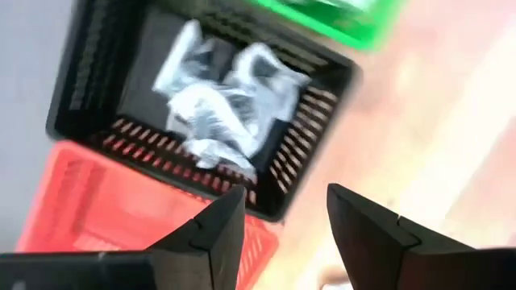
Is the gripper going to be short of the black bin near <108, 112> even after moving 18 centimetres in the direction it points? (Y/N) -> N
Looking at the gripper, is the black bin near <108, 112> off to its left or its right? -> left
